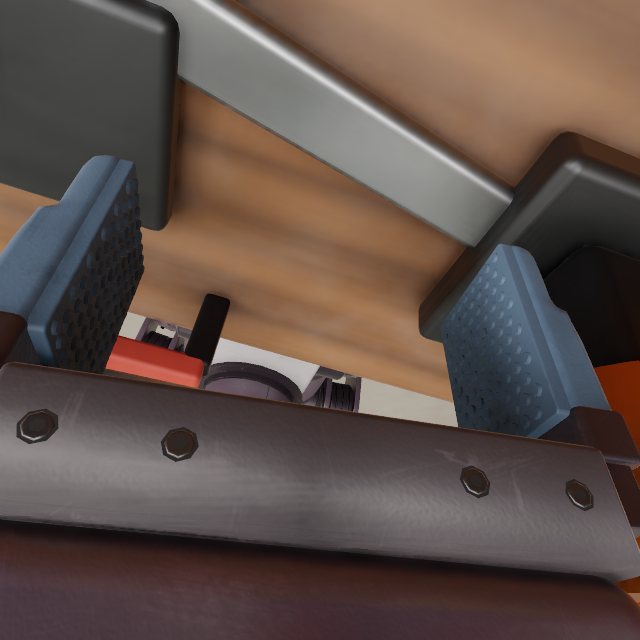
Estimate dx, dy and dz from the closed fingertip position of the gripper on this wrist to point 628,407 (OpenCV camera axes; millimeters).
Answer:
(90, 43, -1)

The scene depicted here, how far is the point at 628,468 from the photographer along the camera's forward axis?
8.6 centimetres

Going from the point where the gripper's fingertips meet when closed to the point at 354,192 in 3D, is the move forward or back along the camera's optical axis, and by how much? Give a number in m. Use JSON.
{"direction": "forward", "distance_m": 0.079}

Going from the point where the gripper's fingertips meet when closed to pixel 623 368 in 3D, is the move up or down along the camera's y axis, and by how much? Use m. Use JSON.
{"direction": "down", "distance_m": 0.032}

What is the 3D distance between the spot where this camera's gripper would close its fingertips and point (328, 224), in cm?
10.0

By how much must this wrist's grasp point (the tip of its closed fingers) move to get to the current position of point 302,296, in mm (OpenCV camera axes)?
(-8, 4, 141)

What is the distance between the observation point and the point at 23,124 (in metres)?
0.182

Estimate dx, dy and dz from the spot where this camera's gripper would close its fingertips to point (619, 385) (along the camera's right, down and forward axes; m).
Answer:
(0.090, 0.037, 0.004)

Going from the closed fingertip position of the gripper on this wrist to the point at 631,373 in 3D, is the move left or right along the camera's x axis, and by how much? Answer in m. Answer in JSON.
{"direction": "right", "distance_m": 0.094}

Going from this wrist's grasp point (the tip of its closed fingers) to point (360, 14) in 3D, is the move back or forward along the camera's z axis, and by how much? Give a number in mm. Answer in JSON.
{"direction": "forward", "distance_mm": 23}

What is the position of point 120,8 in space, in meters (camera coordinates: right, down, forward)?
(-0.064, -0.100, 0.145)

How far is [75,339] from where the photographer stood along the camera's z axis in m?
0.088

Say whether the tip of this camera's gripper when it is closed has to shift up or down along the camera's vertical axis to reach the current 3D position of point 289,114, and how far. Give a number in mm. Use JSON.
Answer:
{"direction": "up", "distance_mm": 60}

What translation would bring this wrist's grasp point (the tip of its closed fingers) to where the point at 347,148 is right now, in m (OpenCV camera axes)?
(0.013, -0.050, 0.050)

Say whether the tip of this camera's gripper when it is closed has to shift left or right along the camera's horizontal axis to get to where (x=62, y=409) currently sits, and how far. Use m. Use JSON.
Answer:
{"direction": "left", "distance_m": 0.032}

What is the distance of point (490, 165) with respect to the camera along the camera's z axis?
0.190 m

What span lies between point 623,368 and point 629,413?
15 mm

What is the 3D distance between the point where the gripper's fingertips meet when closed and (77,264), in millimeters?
63
